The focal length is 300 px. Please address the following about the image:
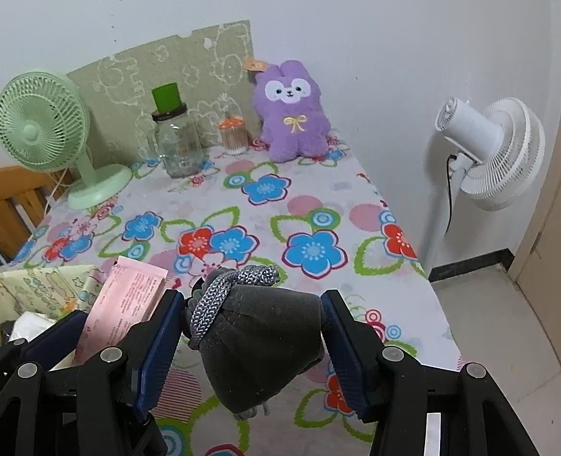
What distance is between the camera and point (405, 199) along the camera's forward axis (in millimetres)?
842

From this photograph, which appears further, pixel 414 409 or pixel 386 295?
pixel 386 295

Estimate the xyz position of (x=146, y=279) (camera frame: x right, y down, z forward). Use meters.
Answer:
(-0.074, 0.029, 0.151)

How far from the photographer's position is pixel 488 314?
3.230 feet

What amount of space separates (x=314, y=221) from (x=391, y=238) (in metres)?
0.11

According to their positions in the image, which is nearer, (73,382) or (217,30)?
(73,382)

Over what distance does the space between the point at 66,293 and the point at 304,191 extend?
14.73 inches

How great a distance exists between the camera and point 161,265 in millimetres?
379

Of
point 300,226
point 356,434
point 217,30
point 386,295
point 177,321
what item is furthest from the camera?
point 217,30

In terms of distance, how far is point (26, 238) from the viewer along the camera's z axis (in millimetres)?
745

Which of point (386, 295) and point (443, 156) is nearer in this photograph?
point (386, 295)

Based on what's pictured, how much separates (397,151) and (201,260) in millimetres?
608

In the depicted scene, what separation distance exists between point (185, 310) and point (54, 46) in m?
0.76

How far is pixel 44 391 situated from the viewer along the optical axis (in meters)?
0.05

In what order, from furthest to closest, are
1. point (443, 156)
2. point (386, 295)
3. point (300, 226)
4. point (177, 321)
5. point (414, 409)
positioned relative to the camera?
point (443, 156), point (300, 226), point (386, 295), point (177, 321), point (414, 409)

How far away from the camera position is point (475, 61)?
1.912 feet

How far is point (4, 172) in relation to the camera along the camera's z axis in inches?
22.93

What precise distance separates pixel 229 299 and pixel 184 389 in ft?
0.65

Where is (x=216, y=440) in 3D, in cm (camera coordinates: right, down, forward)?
(-5.0, 18.2, 20.2)

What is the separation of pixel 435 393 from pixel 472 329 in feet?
3.96

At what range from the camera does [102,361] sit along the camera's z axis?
0.219 feet

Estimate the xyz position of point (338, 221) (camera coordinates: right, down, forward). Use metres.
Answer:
(0.081, -0.009, 0.410)

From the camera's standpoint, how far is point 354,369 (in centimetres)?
7.6
